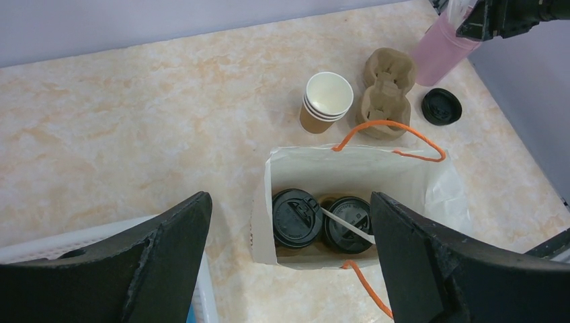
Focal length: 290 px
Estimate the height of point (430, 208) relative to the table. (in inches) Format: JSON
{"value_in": 8.9}
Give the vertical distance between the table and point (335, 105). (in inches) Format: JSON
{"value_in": 4.4}
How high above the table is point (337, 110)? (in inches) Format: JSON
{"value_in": 4.5}
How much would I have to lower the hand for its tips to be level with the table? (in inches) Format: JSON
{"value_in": 15.7}
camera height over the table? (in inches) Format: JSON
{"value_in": 21.3}
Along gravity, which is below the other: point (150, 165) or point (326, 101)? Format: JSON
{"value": "point (150, 165)"}
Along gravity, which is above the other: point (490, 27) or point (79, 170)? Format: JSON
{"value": "point (490, 27)"}
